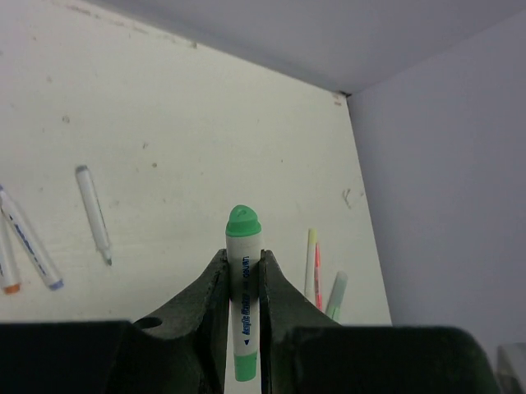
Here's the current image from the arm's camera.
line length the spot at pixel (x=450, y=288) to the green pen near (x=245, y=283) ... 730 millimetres
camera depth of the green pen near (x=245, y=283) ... 126 millimetres
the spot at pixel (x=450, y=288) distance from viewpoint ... 704 millimetres
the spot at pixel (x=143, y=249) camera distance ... 379 millimetres
